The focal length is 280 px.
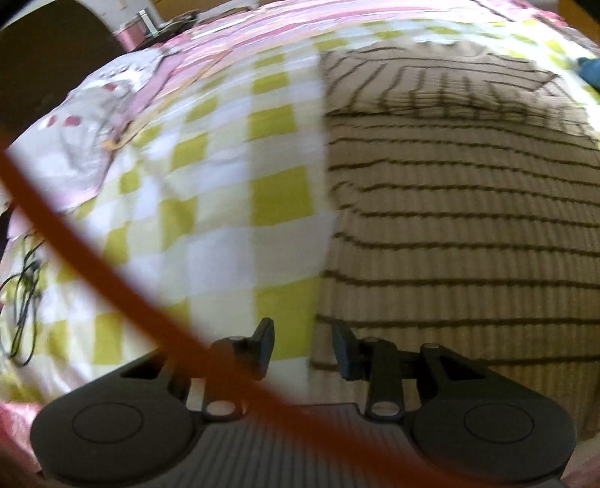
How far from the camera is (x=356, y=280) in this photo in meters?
0.19

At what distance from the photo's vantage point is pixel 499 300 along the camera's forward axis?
152 mm

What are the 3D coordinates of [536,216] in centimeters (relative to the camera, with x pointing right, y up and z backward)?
(18.8, 3.5, -16.4)

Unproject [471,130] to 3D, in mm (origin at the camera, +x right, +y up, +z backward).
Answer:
(163, 125, -213)

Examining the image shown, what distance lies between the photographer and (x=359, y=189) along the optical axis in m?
0.22

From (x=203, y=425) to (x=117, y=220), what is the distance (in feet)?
1.11

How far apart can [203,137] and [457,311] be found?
0.34m

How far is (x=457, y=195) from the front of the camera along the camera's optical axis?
0.626ft

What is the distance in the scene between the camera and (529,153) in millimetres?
188

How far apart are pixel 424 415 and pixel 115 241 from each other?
352mm

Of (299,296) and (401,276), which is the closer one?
(401,276)

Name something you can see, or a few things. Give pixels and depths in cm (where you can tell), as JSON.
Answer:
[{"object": "orange cable", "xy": [93, 259]}, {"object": "beige striped sweater", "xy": [461, 225], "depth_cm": 18.0}, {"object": "yellow-and-white checked sheet", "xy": [221, 232], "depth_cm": 24.2}]

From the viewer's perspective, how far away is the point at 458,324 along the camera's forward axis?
15.6 cm

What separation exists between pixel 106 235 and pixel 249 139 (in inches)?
8.64

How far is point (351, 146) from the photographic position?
0.24 metres

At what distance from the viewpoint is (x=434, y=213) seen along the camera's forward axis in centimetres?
19.1

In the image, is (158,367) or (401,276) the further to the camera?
(401,276)

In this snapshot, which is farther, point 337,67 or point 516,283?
point 337,67
